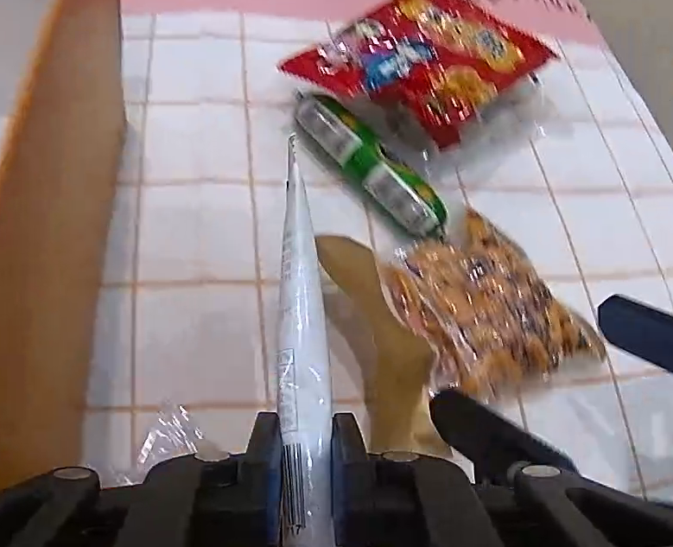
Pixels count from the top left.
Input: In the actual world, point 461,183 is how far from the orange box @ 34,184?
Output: 0.202 meters
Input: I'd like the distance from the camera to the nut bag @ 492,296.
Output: 0.237 meters
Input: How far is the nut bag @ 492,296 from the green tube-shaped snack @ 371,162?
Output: 0.074 meters
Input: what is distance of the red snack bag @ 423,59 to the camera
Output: 0.269 meters
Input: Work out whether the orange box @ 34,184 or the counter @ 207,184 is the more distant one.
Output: the counter
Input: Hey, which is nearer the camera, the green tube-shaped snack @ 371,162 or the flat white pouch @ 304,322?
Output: the flat white pouch
